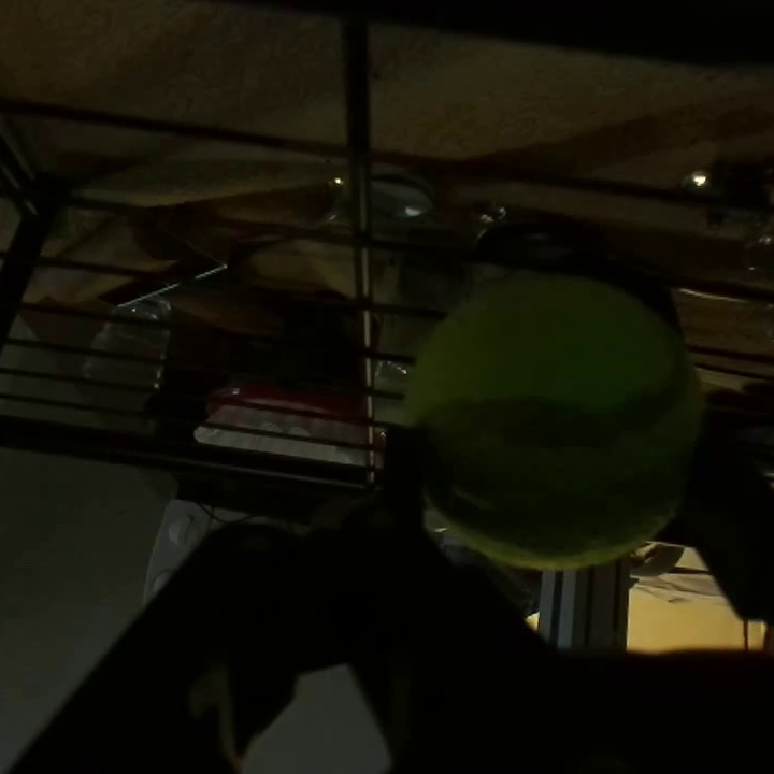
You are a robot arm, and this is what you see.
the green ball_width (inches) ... 2.3
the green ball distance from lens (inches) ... 5.9
